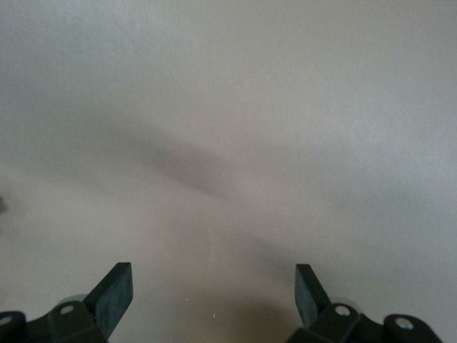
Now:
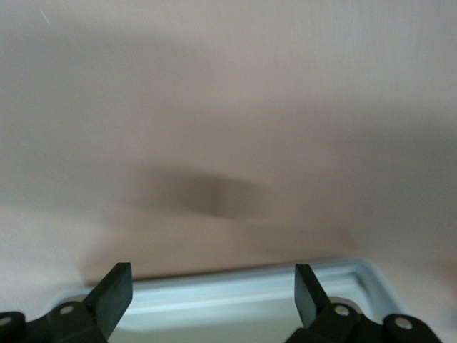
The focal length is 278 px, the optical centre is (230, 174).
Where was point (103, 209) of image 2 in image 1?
out of view
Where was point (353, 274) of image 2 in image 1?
out of view
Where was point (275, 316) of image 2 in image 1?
out of view
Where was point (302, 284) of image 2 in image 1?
on the gripper
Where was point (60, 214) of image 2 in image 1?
out of view
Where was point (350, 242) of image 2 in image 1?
out of view
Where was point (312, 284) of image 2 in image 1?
on the gripper
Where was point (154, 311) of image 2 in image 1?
out of view
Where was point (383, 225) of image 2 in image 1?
out of view
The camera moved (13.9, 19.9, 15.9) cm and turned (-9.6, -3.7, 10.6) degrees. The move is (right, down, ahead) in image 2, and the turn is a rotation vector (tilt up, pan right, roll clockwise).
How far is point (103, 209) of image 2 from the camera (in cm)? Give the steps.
In image 1: out of view, so can't triangulate
Depth by eye ≈ 22.5 cm
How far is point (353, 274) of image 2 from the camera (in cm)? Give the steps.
In image 1: out of view, so can't triangulate
Depth by eye ≈ 23.4 cm
